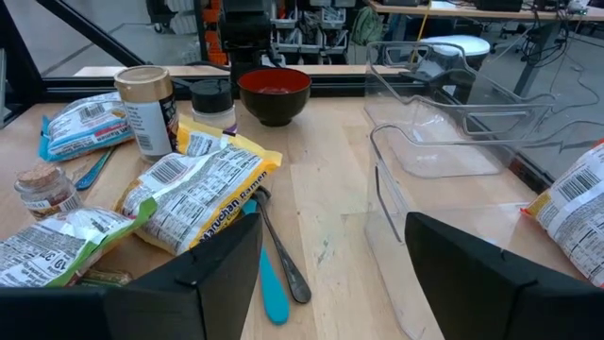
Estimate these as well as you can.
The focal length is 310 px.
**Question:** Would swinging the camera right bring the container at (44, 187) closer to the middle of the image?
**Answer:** No

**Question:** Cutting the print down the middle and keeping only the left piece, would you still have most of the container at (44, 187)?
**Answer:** Yes

